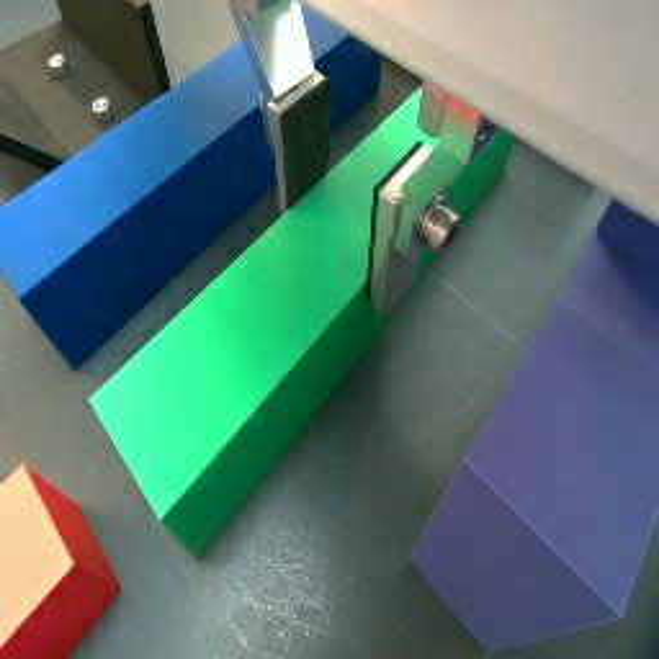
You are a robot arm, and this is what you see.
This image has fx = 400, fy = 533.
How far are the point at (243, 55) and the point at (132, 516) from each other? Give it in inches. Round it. 6 in
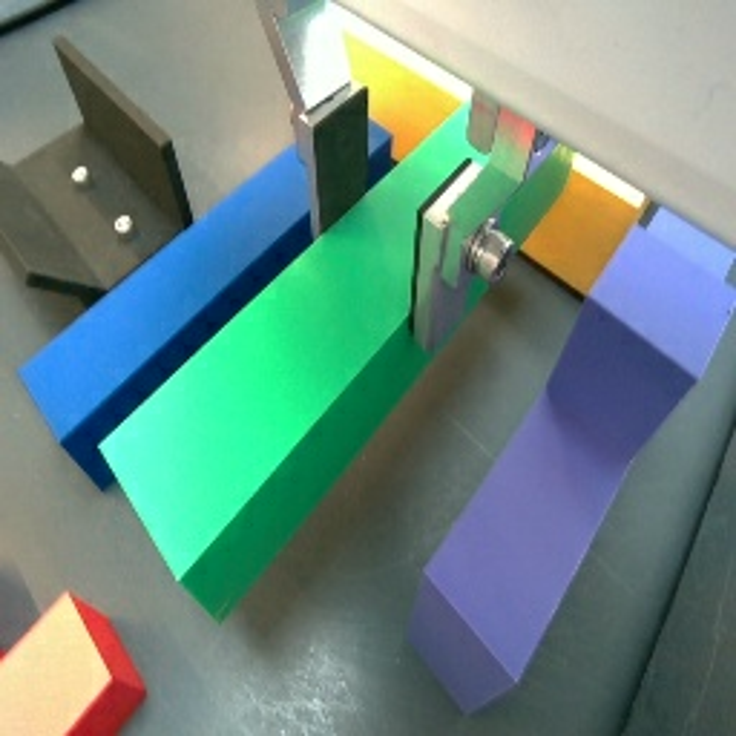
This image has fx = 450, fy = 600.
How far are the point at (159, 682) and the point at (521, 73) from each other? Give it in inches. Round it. 7 in
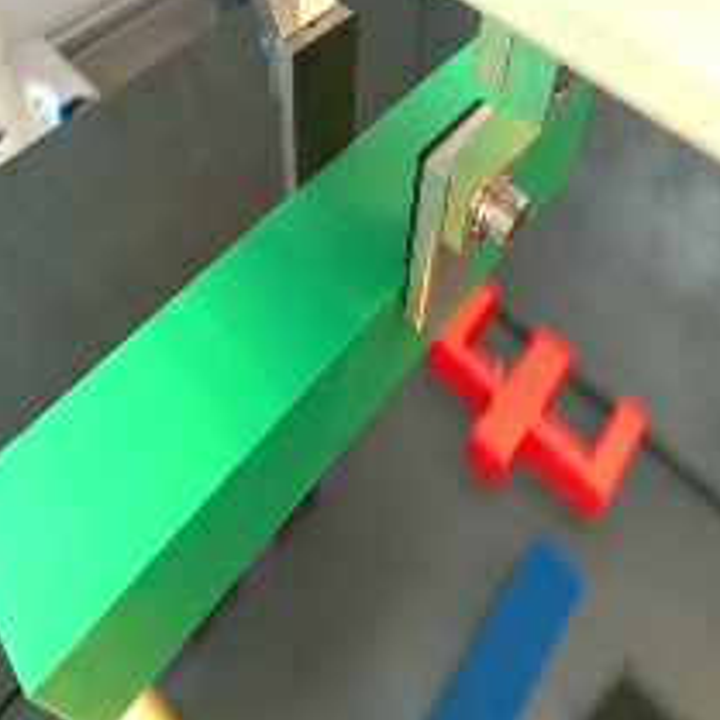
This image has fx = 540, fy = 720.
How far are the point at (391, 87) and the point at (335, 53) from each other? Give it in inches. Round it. 14 in
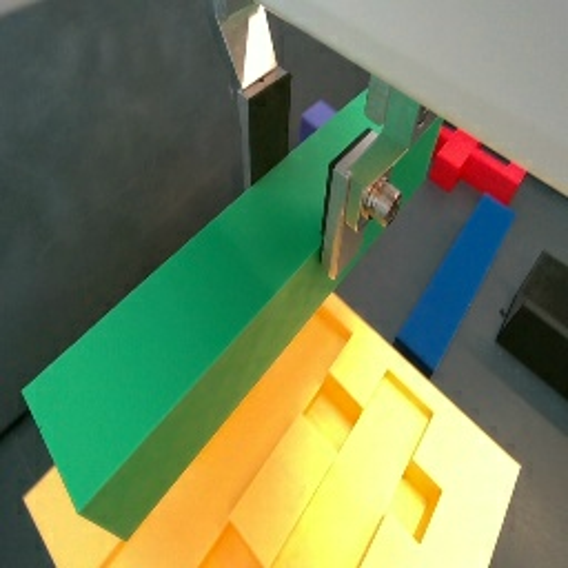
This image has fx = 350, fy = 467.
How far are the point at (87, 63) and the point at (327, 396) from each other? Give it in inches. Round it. 12 in
